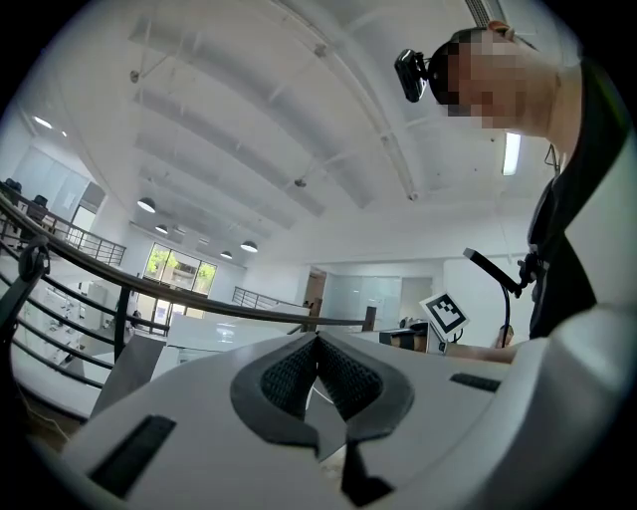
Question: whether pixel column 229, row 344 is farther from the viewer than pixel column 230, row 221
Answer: No

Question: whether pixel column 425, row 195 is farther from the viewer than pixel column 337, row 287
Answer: No

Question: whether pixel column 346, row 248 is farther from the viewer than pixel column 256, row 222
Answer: No

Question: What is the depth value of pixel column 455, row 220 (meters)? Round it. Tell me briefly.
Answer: It's roughly 2.2 m from the lens.

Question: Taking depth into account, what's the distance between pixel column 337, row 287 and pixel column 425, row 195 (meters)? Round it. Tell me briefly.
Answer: It comes to 4.2 m.

